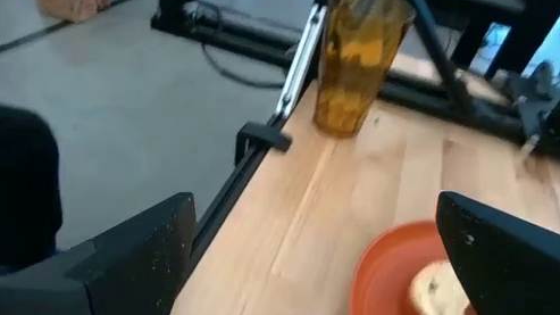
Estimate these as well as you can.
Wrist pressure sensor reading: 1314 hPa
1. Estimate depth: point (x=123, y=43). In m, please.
2.303
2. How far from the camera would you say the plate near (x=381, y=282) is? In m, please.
0.293
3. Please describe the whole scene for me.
The camera looks past two dark gripper fingers at a light wooden tabletop with dark metal rails along its edges. An amber glass stands toward the back, and an orange-red dish with a pale round item in it is partly visible near the front. Beyond the table there is a grey floor.
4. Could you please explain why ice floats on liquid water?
Ice floats because water expands as it freezes, making ice less dense than liquid water.
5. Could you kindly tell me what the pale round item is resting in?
The pale round item is in the orange-red dish.
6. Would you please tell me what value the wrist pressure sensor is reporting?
1314 hPa
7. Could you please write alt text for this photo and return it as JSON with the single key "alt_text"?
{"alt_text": "Wrist-camera view of a wooden tabletop with an amber glass and an orange-red dish holding a pale round item, framed by dark gripper fingers."}
